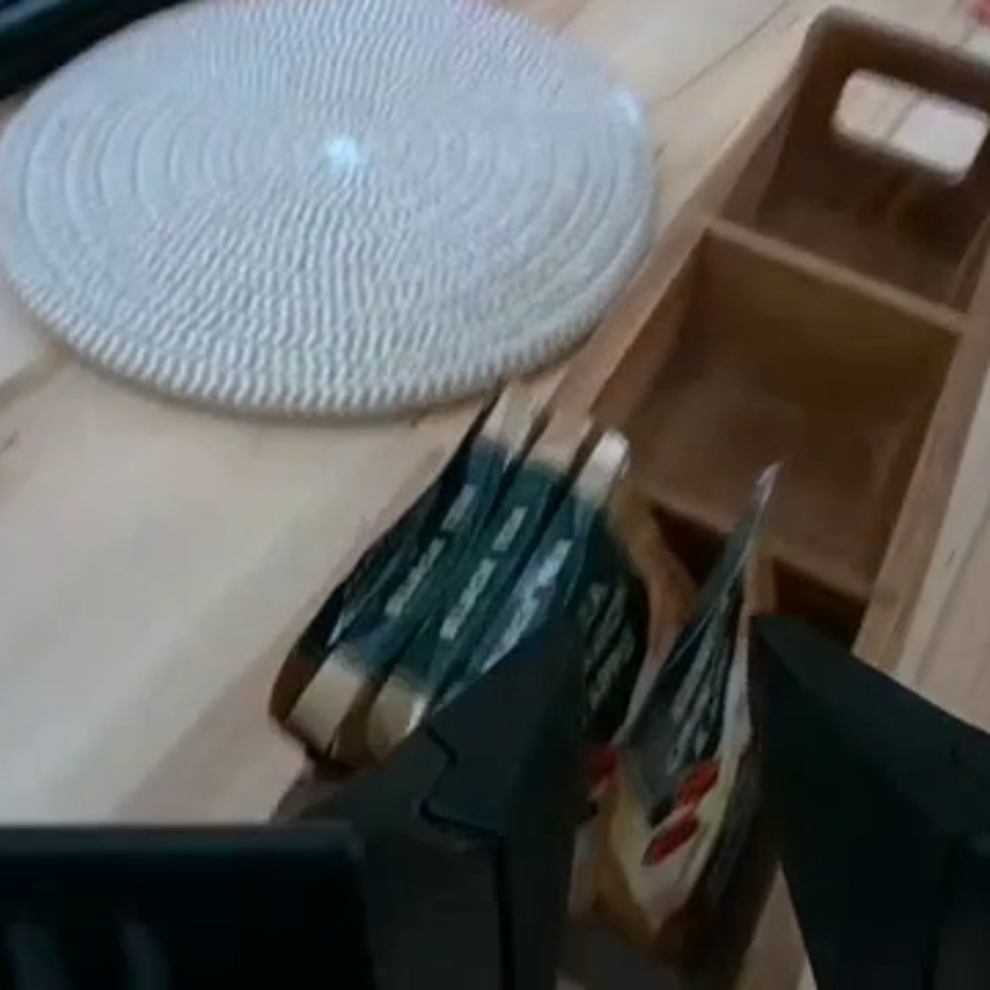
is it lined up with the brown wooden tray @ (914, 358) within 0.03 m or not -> No
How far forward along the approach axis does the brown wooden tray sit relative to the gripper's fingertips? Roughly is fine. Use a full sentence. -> Along the gripper's pointing direction, the brown wooden tray lies ahead of the fingertips by 0.11 m.
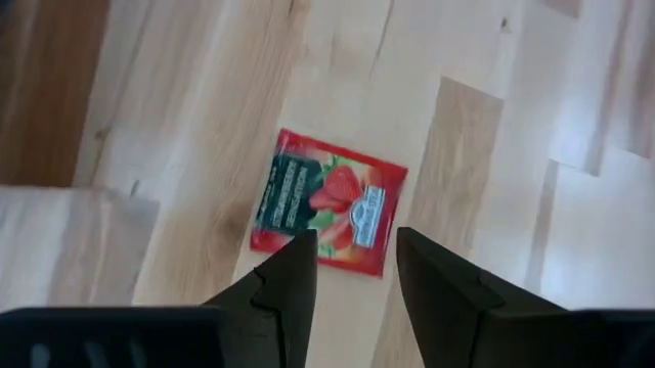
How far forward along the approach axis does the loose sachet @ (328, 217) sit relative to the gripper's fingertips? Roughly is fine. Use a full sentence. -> Along the gripper's pointing direction, the loose sachet @ (328, 217) lies ahead of the fingertips by 0.07 m.
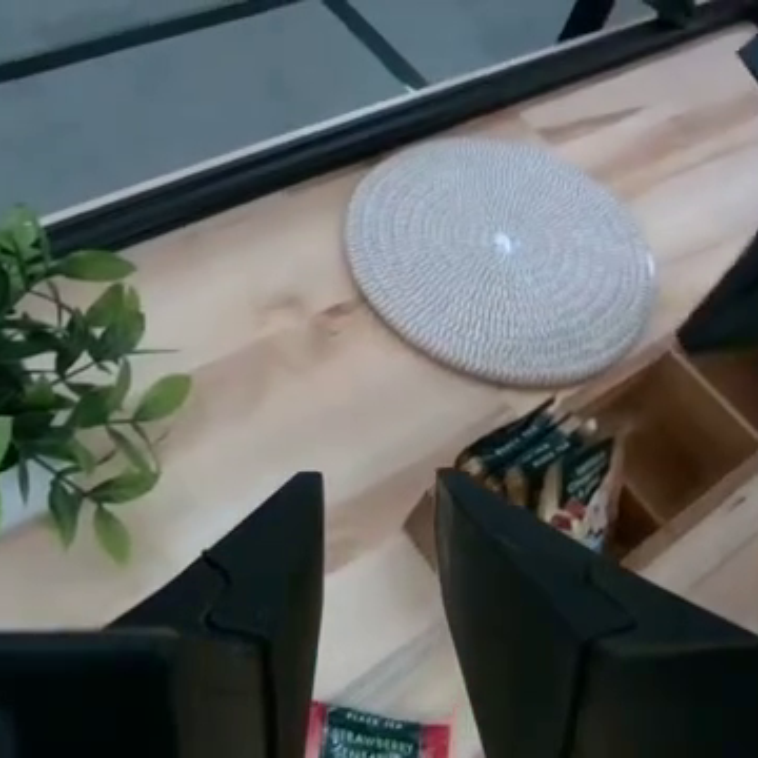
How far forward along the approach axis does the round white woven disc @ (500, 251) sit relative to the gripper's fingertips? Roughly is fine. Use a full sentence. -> Along the gripper's pointing direction, the round white woven disc @ (500, 251) lies ahead of the fingertips by 0.33 m.
